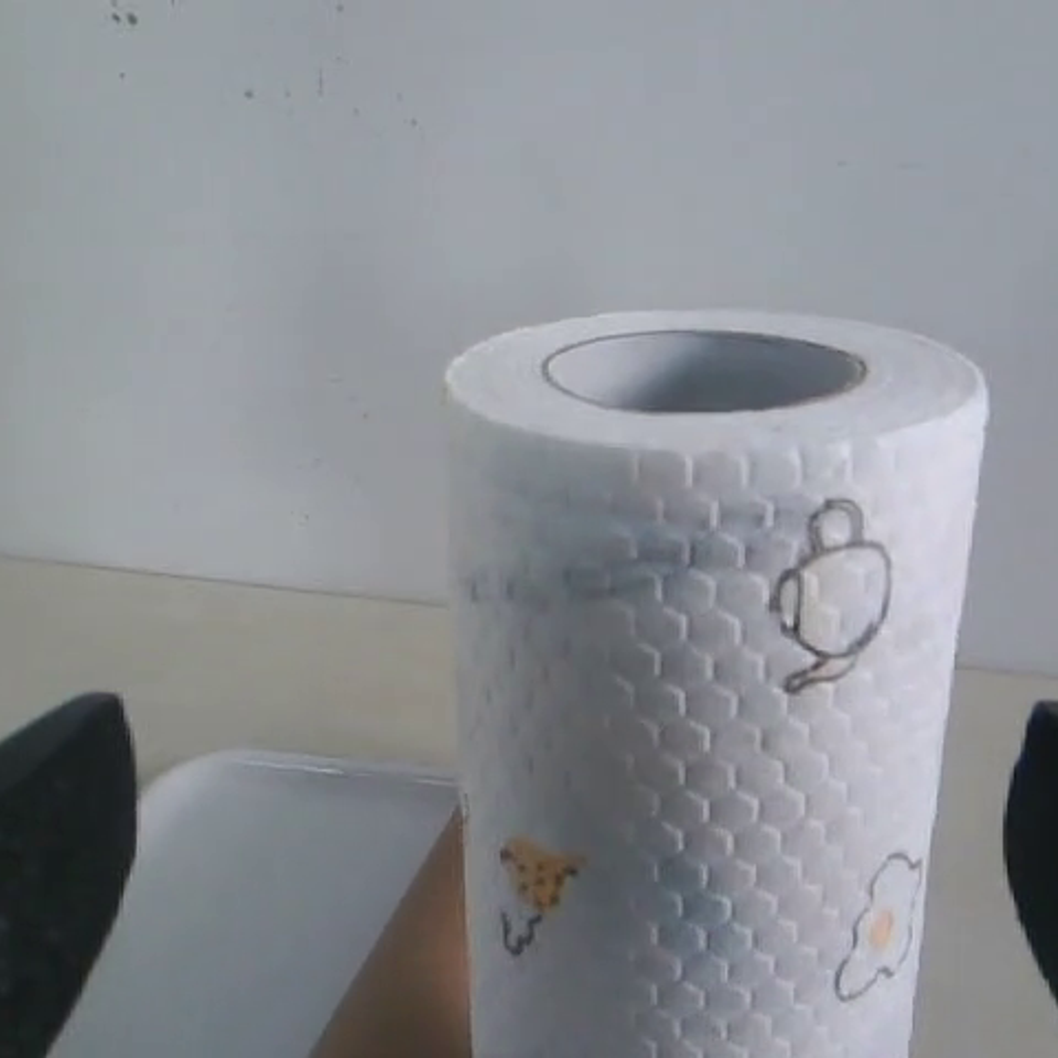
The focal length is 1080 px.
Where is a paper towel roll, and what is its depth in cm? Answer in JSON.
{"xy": [710, 534], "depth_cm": 13.8}
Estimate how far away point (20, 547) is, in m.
0.72
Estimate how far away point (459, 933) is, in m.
0.33
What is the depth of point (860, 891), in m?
0.16
